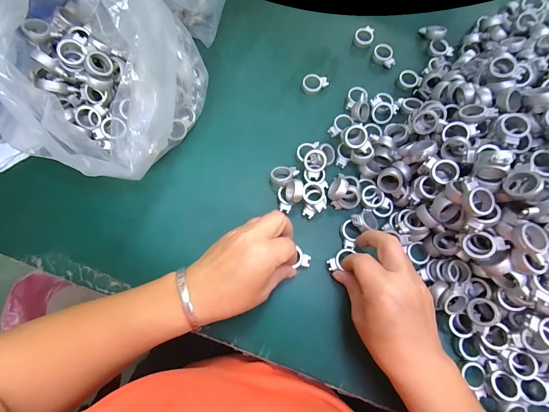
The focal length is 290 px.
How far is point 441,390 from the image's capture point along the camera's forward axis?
0.757 feet

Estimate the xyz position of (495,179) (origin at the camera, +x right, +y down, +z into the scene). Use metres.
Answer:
(0.205, -0.024, 0.265)

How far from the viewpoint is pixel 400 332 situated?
0.24m

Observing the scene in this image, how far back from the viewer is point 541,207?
0.770 feet

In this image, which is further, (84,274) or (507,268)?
(84,274)

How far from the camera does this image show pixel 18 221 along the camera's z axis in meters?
0.32

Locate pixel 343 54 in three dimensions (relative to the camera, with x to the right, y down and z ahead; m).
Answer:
(0.095, -0.211, 0.398)

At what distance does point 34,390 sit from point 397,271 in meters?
0.29

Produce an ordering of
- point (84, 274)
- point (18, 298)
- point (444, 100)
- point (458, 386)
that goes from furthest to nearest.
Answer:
point (18, 298), point (444, 100), point (84, 274), point (458, 386)

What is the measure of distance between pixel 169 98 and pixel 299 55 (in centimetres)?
21.0

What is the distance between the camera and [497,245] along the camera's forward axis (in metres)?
0.26

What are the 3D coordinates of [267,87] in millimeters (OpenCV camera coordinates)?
(-9, -158, 381)

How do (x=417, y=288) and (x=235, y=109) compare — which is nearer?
(x=417, y=288)

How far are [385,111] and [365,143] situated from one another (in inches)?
2.89

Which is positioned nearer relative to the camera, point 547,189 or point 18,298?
point 547,189

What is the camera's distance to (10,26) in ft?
0.82

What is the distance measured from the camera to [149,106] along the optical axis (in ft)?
0.88

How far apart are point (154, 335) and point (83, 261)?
0.15 meters

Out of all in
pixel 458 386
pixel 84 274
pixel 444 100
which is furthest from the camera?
pixel 444 100

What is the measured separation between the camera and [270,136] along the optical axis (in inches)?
14.23

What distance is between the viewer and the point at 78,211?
332mm

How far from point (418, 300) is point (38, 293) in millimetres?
674

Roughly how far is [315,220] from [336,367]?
0.15 metres
